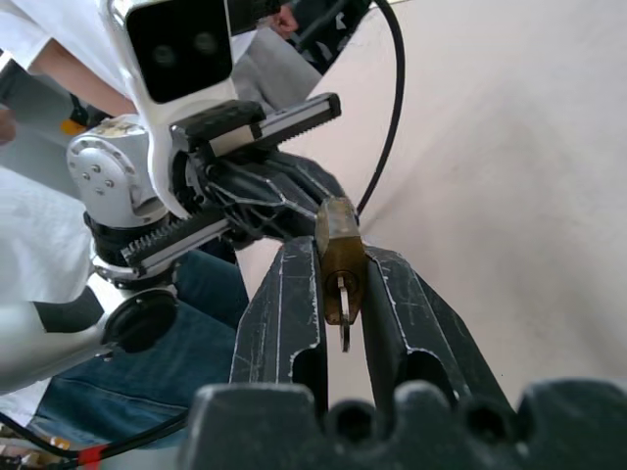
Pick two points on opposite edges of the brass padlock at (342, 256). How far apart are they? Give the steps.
Actual span ≈ 3.4 cm
Edge pixels: (335, 197), (350, 325)
Span in pixels = sqrt((350 - 335)^2 + (325 - 197)^2) = 129 px
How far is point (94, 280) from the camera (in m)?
0.315
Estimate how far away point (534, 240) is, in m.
0.200
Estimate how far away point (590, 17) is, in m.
0.243
